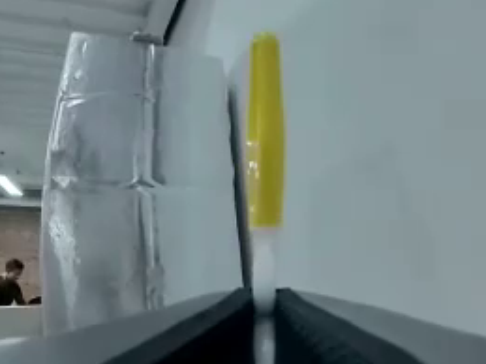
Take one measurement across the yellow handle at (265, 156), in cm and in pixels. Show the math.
True size ≈ 8.3 cm
Edge pixels: (265, 34), (265, 226)
Size in the image = 226 − 34 = 192 px
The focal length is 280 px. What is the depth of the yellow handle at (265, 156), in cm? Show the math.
Depth = focal length × true size / size in the image = 280 × 8.3 / 192 = 12.1 cm
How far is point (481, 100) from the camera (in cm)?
24.4
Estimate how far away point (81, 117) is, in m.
0.480
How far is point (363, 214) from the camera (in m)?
0.353
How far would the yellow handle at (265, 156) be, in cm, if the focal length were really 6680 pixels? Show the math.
Depth = focal length × true size / size in the image = 6680 × 8.3 / 192 = 288.8 cm
